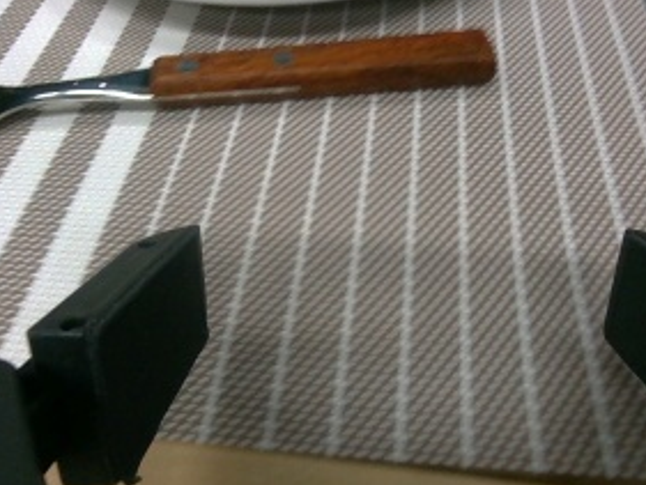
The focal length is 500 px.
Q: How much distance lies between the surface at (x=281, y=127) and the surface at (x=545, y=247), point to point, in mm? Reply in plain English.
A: Just about 77 mm.
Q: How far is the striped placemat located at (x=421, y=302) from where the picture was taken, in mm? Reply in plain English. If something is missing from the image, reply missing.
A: I'd say 112 mm.
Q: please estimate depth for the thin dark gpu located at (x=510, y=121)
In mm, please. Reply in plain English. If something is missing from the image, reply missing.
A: missing
